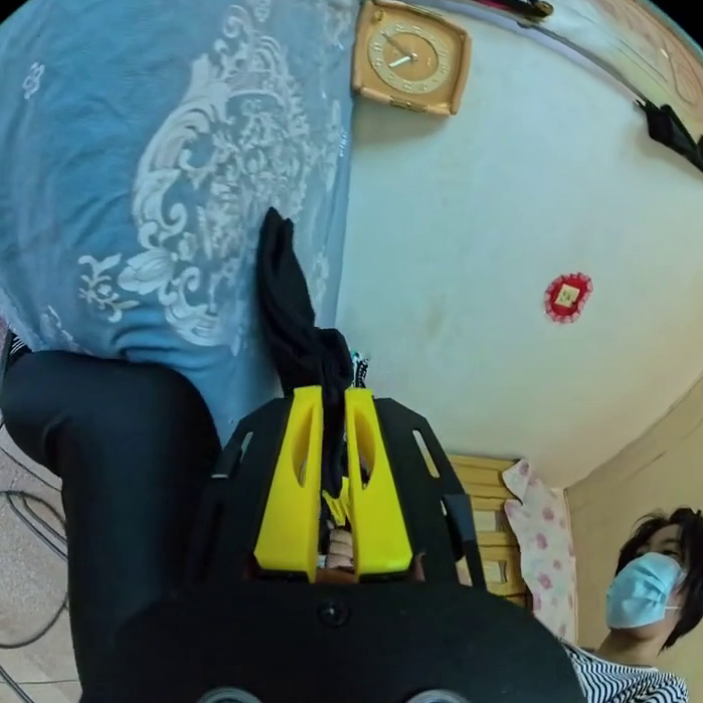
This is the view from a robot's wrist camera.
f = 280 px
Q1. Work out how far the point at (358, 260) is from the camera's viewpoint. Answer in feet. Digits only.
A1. 5.6

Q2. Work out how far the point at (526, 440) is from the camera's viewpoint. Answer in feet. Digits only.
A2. 8.5

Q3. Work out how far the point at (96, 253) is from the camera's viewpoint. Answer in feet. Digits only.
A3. 0.6

